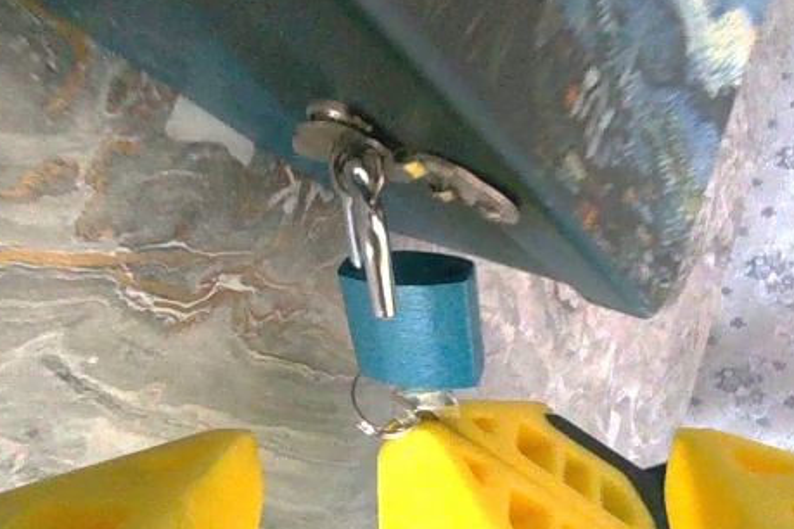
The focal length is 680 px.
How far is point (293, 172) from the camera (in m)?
0.155
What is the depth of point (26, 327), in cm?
11.2
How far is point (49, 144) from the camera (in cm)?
10.9
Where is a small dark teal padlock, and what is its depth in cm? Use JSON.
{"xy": [428, 348], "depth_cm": 12.2}
